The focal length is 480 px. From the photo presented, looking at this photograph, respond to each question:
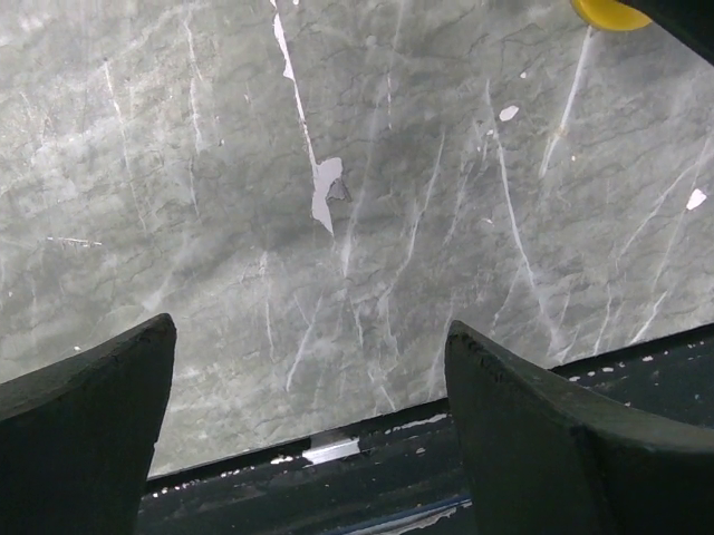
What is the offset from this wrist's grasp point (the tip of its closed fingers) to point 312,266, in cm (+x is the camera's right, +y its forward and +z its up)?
(-0.5, 6.6, 1.9)

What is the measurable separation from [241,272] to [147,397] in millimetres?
94

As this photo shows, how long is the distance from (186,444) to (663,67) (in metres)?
0.278

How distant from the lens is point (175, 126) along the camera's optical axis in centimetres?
18.4

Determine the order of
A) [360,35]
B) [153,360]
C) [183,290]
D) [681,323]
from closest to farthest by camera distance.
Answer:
1. [153,360]
2. [360,35]
3. [183,290]
4. [681,323]

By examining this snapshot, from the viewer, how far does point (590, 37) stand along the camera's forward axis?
7.87 inches

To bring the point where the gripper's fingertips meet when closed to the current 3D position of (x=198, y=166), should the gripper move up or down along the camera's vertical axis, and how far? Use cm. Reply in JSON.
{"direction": "up", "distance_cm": 5.9}

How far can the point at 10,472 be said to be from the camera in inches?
2.69

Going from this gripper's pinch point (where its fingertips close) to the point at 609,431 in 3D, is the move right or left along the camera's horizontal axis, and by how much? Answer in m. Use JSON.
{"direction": "right", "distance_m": 0.050}

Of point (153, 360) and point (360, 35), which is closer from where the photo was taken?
point (153, 360)

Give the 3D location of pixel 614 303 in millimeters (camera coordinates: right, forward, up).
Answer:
(129, 249, -18)

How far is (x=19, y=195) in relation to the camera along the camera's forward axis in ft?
0.598

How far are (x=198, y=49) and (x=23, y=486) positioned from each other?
15.6 cm

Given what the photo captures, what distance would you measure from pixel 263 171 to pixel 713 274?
0.231 metres

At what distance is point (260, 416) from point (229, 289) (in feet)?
0.232

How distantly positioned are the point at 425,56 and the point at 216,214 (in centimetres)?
10.5

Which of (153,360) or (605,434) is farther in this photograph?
(153,360)

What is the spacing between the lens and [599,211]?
229 millimetres

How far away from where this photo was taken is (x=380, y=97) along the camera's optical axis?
0.194 metres

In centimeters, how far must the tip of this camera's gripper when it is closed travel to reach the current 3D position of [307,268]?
6.9

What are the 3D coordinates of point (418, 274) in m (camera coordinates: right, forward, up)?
(0.028, 0.225, -0.003)

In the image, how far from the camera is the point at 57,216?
7.39 inches

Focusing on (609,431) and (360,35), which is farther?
(360,35)

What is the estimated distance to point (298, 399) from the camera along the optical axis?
0.782 feet

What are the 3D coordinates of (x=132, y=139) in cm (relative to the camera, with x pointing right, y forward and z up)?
(-8.8, 18.3, 5.0)

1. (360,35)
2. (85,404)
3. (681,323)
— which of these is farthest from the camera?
(681,323)

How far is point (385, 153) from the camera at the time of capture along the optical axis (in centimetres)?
20.2
